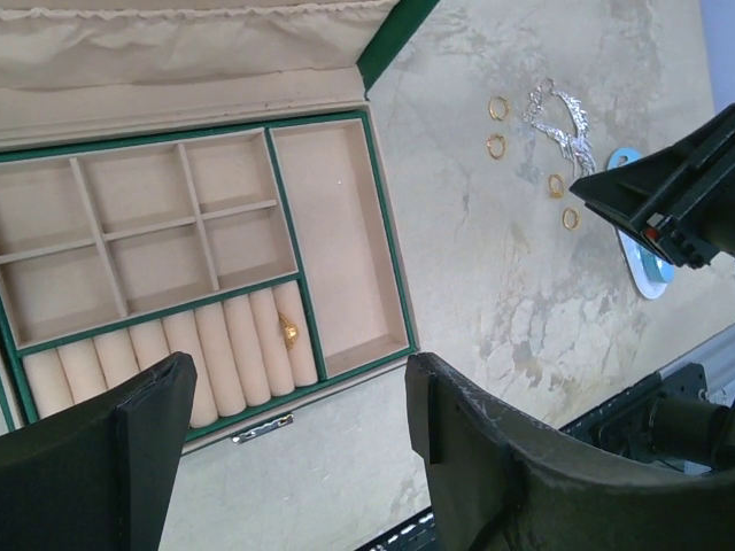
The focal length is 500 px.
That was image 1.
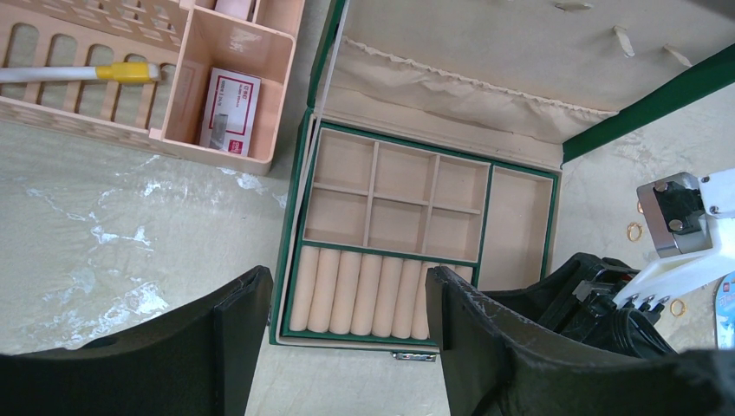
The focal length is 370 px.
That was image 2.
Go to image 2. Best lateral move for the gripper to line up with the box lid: right.
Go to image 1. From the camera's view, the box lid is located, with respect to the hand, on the left.
